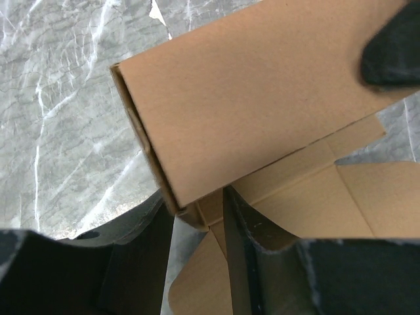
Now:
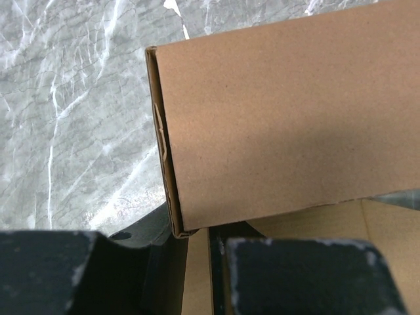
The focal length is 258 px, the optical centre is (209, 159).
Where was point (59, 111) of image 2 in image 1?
[45, 111]
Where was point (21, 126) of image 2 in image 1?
[3, 127]
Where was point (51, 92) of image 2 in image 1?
[36, 93]
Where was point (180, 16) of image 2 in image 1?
[165, 26]
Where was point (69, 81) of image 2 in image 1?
[55, 82]
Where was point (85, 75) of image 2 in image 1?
[73, 76]
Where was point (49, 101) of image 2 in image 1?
[34, 101]
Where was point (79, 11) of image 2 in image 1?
[64, 16]
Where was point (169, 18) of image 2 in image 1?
[155, 26]
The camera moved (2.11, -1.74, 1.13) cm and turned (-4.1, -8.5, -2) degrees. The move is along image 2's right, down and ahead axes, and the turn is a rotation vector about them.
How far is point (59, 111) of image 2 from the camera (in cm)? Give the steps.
In image 1: (45, 111)
Lens distortion: small
Without the rotation = (45, 111) rotated by (4.1, 8.5, 2) degrees = (94, 91)
Parallax in x = 94 - 59 = 35 px
Pixels from centre = 94 - 209 = -115 px
Depth = (focal length × move right - pixels from centre × move ahead) / parallax = (258 × 2.11 - (-115) × 1.13) / 35 = (544.38 - (-129.95)) / 35 = 674.33 / 35 = 19.3 cm
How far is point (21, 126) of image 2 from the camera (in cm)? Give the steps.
In image 1: (3, 127)
Lens distortion: small
Without the rotation = (3, 127) rotated by (4.1, 8.5, 2) degrees = (59, 106)
Parallax in x = 59 - 21 = 38 px
Pixels from centre = 59 - 209 = -150 px
Depth = (focal length × move right - pixels from centre × move ahead) / parallax = (258 × 2.11 - (-150) × 1.13) / 38 = (544.38 - (-169.5)) / 38 = 713.88 / 38 = 18.8 cm
